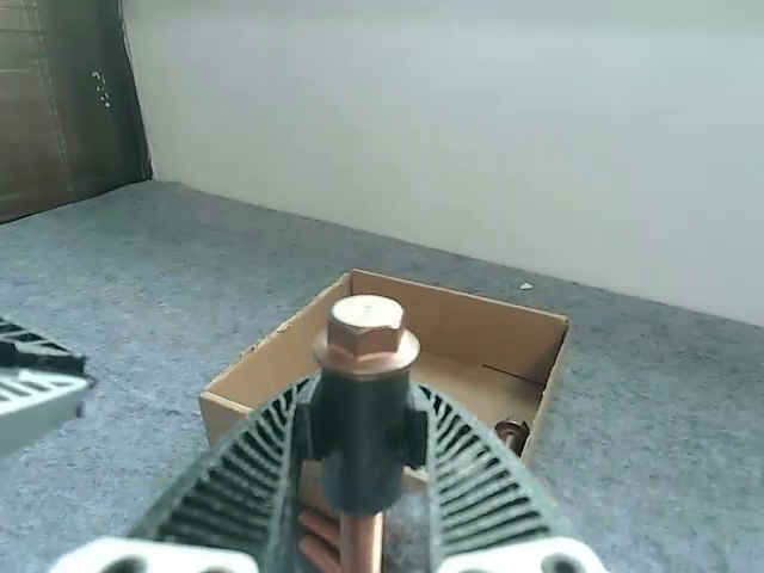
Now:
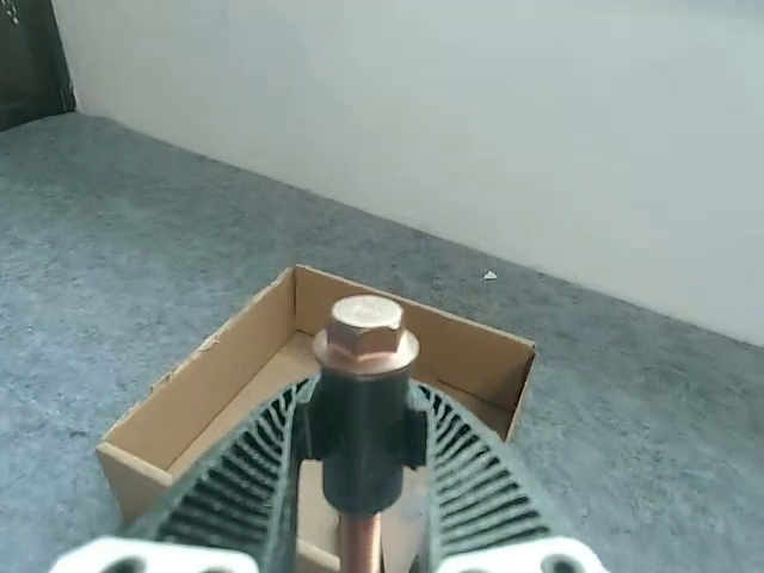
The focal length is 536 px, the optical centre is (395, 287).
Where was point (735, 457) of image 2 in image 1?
out of view
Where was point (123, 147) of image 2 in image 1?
[194, 205]
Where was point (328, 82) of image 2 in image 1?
[372, 131]
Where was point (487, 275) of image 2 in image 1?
[523, 285]
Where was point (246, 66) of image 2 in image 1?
[301, 125]
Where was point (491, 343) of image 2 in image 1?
[528, 321]
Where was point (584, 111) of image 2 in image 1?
[597, 130]
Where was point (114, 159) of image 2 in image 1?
[187, 214]
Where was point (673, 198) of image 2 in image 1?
[687, 199]
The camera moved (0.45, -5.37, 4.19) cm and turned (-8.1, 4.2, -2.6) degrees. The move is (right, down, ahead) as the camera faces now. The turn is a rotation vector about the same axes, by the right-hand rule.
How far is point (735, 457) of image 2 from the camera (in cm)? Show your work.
Match in image 1: out of view, so can't triangulate
Depth ≈ 30.0 cm
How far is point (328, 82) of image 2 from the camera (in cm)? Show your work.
Match in image 1: (372, 131)
Lens distortion: small
Corrected for the turn = (372, 131) rotated by (8.1, -4.2, 2.6) degrees = (339, 42)
Parallax in y = 42 - 82 = -40 px
Pixels from centre = 42 - 287 = -245 px
Depth = (focal length · move down - pixels from centre · move ahead) / parallax = (536 · (-5.37) - (-245) · 4.19) / (-40) = (-2878.32 - (-1026.55)) / (-40) = -1851.77 / (-40) = 46.3 cm
